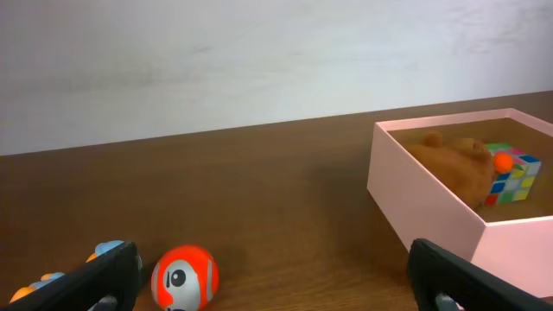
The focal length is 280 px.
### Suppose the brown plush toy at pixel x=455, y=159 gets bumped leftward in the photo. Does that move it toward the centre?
yes

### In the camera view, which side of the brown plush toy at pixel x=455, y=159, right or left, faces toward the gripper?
left

